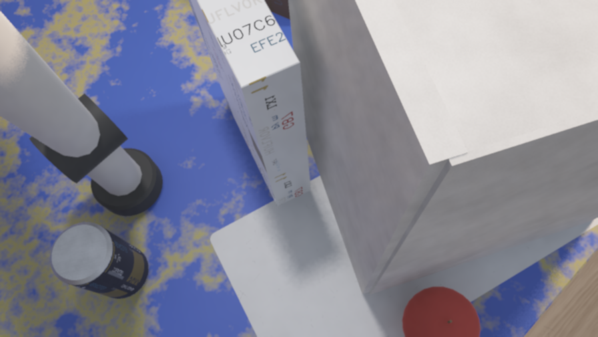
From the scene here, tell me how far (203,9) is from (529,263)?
0.480 m

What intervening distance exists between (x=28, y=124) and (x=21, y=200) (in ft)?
1.170

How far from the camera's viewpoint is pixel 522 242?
59.0cm

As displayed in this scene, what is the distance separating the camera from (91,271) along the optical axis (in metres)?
0.499

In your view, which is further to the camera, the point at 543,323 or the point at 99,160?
the point at 543,323

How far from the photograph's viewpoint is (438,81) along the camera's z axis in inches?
8.90

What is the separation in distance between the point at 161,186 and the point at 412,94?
49.5 centimetres

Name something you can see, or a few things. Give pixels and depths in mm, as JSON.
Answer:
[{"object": "box", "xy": [259, 88], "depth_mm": 380}, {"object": "can", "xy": [98, 261], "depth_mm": 503}]

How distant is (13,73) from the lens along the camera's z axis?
0.293m

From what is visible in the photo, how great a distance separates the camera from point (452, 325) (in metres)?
0.505

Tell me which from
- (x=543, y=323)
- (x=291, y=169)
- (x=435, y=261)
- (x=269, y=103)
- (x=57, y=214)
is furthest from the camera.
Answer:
(x=543, y=323)

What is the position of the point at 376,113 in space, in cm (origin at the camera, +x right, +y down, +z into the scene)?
(4.3, -3.0, 27.1)

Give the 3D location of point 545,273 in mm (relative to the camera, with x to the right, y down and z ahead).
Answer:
(299, 128, 594)

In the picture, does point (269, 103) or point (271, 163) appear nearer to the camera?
point (269, 103)

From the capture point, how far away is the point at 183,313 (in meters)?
0.598

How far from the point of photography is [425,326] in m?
0.512

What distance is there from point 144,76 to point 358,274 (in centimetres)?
42.6

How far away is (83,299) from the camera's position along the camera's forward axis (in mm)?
611
